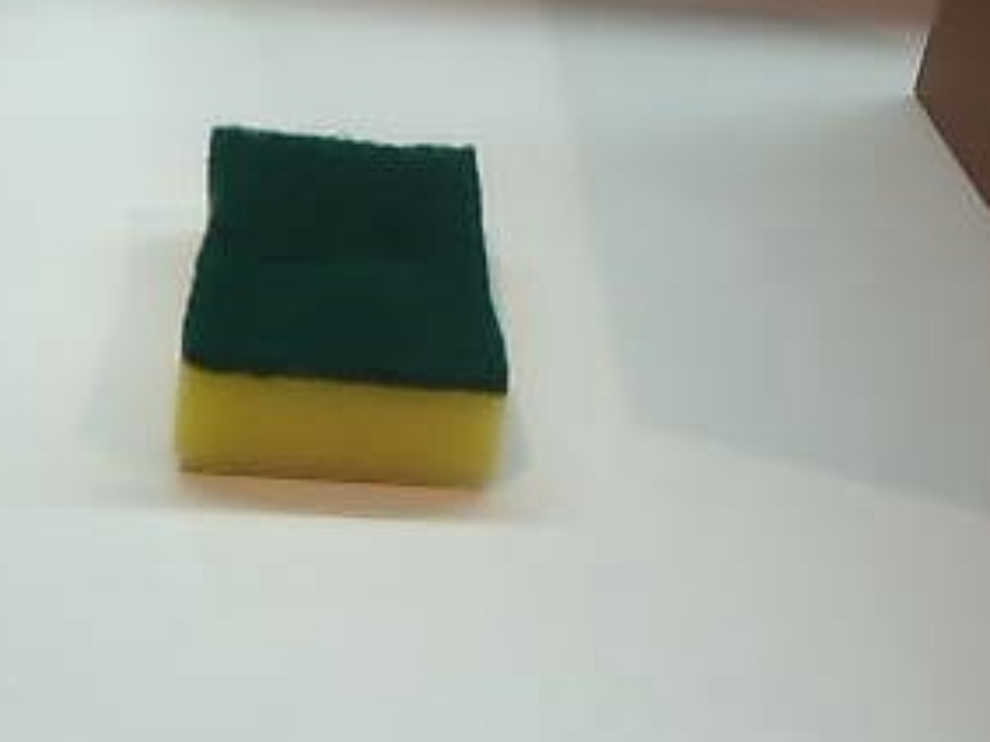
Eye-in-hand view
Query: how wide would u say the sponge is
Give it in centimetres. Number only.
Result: 6.8
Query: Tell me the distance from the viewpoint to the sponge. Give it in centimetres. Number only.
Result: 33.8
